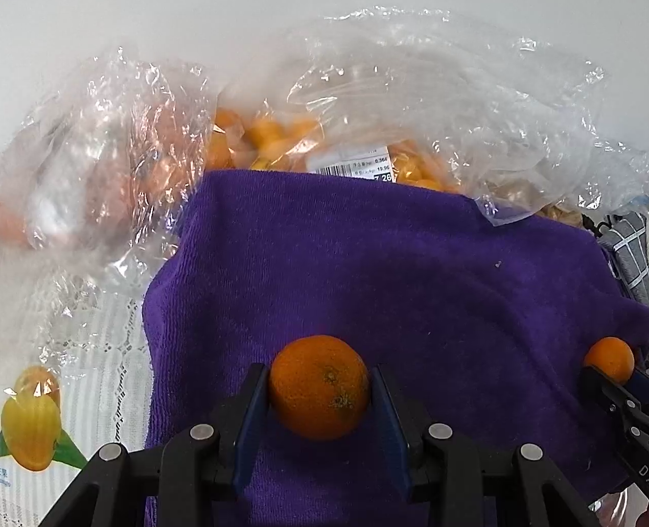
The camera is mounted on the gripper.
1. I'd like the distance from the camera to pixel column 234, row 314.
0.154 m
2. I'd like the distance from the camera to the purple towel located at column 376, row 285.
0.184 m
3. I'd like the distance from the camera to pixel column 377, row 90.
0.200 m
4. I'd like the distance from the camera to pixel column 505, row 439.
0.138 m
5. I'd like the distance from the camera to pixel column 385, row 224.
0.199 m
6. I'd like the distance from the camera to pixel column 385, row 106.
0.203 m
